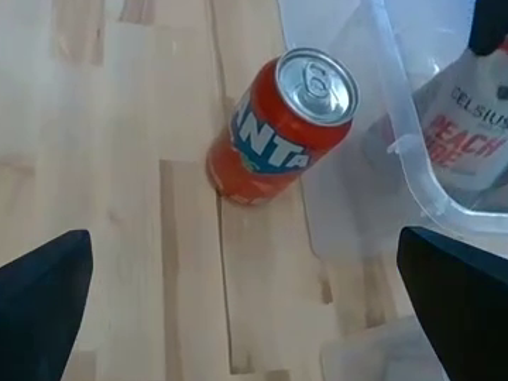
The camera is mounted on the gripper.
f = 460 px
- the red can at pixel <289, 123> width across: 5.9cm
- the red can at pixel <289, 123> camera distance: 25.7cm
